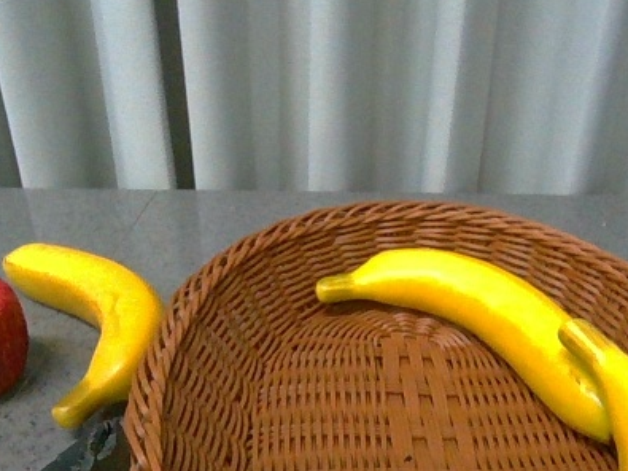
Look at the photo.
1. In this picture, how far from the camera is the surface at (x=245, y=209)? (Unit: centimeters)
Roughly 58.9 cm from the viewpoint.
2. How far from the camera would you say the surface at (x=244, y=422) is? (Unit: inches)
About 11.8 in from the camera.
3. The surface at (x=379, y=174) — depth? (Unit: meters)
The camera is 0.666 m from the surface at (x=379, y=174).
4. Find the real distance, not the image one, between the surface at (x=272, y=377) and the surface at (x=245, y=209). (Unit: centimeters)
roughly 27.4 cm
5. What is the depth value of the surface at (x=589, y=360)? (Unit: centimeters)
Roughly 28.3 cm from the viewpoint.
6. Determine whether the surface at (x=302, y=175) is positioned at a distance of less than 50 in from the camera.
Yes.
